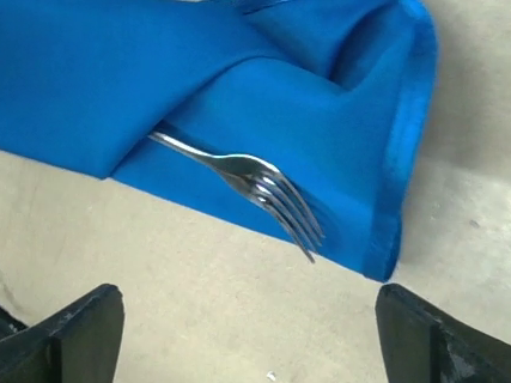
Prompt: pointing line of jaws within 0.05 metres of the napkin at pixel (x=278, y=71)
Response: yes

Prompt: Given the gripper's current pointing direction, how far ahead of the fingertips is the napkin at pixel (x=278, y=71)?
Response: 7 centimetres

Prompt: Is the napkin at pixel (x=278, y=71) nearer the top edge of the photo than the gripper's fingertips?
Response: yes

